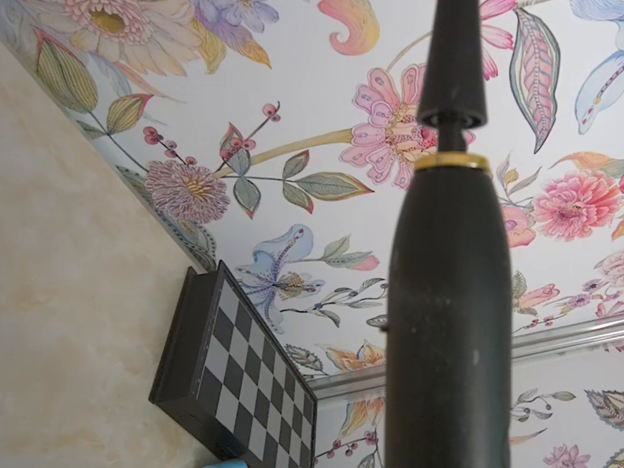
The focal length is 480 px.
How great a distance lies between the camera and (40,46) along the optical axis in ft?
1.54

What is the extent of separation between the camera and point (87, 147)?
0.49 m

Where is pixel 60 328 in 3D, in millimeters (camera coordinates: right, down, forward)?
(-175, 67, 419)

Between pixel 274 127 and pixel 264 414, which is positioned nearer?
pixel 274 127

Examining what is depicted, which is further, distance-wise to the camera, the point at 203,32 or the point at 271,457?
the point at 271,457

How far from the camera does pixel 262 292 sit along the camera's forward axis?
0.72 m

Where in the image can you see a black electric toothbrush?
(449, 301)

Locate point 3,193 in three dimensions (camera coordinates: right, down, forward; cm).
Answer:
(-19.9, -2.4, 40.3)

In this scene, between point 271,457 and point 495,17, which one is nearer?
point 495,17

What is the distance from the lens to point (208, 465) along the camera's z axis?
0.56 meters

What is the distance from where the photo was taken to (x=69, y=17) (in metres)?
0.45

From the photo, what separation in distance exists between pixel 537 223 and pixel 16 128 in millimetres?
537

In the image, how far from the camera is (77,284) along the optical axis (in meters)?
0.44

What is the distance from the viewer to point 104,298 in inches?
18.53

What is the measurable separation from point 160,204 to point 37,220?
181 mm

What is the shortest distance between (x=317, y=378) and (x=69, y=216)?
1.850 feet

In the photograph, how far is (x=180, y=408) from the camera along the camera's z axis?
0.50 meters

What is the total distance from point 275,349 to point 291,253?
5.05 inches
